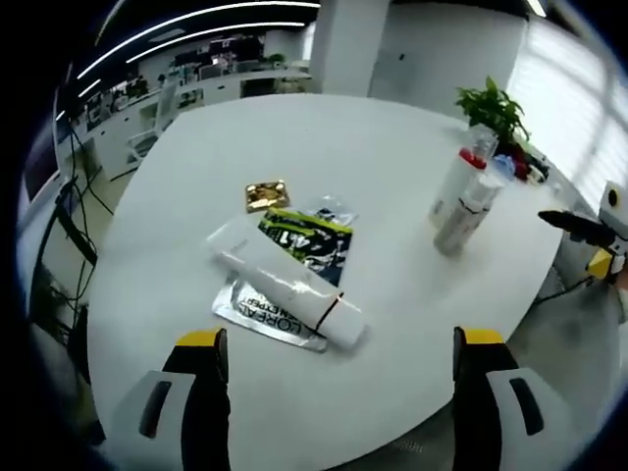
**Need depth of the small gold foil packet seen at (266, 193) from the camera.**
Close to 29.8 cm.

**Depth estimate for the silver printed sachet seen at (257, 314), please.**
18.4 cm from the camera.

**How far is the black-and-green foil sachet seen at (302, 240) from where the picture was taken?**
About 24.7 cm.

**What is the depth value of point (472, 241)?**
About 29.9 cm.

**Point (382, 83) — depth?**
Somewhere near 252.9 cm.

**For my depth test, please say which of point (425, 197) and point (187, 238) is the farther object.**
Point (425, 197) is more distant.

